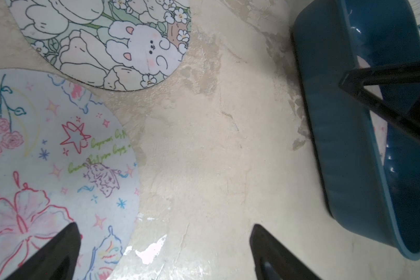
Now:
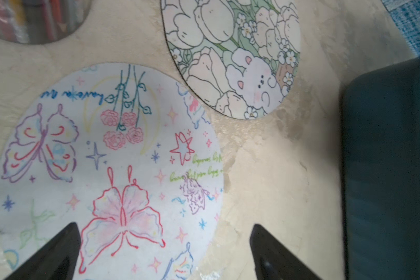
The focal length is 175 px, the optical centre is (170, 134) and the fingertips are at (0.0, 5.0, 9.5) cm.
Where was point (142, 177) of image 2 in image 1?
[34, 178]
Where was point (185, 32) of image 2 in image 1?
[43, 23]
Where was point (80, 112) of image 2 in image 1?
out of view
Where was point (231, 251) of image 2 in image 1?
[166, 219]
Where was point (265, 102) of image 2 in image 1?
[162, 65]
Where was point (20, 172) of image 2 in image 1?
out of view
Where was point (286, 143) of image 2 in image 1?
[200, 98]
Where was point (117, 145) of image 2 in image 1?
out of view
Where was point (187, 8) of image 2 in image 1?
out of view
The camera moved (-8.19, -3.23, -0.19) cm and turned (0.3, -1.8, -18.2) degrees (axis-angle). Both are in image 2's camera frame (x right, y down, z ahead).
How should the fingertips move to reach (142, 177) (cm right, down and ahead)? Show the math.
Match in image 1: (34, 178)
Lens distortion: small
Corrected for the turn = (34, 178) rotated by (-0.3, 1.8, 18.2) degrees = (36, 135)
Disparity in x = 36 − 142 = -106 px
Pixels from centre = 36 − 170 = -134 px
Depth = (focal length × move right − pixels from centre × move ahead) ÷ disparity = (175 × (-8.19) − (-134) × (-0.19)) ÷ (-106) = (-1433.25 − 25.46) ÷ (-106) = -1458.71 ÷ (-106) = 13.8 cm
Right of the camera ≈ -2.2 cm
Down from the camera ≈ 3.2 cm
From the fingertips = (right, down, depth) − fingertips = (-2.2, 3.2, 13.8) − (0.0, 5.0, 9.5) = (-2.2, -1.8, 4.3) cm
Would closing now pinch that exact spot? no
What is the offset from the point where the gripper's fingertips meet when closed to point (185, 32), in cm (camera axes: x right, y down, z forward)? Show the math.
Match in image 1: (43, 23)
Lens distortion: small
Corrected for the turn = (43, 23) rotated by (-0.3, 1.8, 18.2) degrees = (91, -6)
Disparity in x = 91 − 185 = -94 px
Pixels from centre = 91 − 170 = -79 px
Depth = (focal length × move right − pixels from centre × move ahead) ÷ disparity = (175 × (-8.19) − (-79) × (-0.19)) ÷ (-94) = (-1433.25 − 15.01) ÷ (-94) = -1448.26 ÷ (-94) = 15.4 cm
Right of the camera ≈ 1.3 cm
Down from the camera ≈ -8.4 cm
From the fingertips = (right, down, depth) − fingertips = (1.3, -8.4, 15.4) − (0.0, 5.0, 9.5) = (1.3, -13.4, 5.9) cm
Would closing now pinch that exact spot? no
